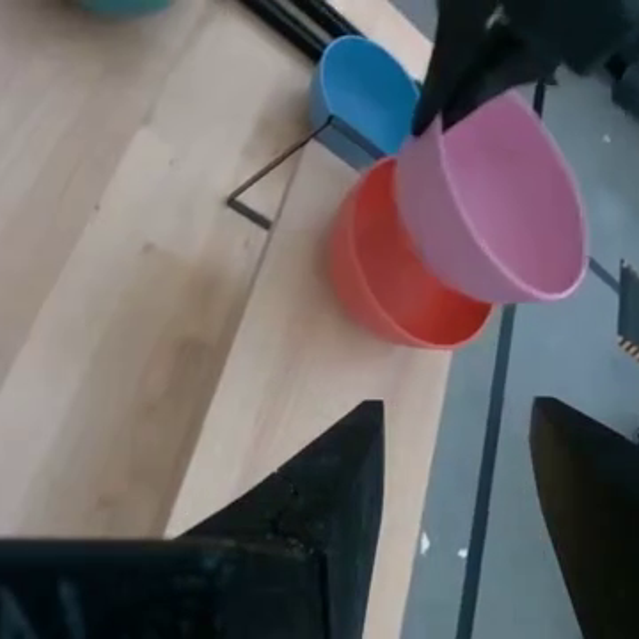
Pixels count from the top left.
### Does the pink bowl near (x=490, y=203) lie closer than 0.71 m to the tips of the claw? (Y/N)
Y

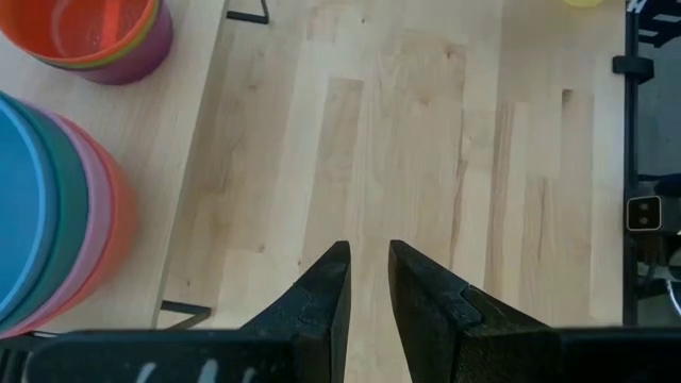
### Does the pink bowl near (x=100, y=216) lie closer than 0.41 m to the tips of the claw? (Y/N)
Y

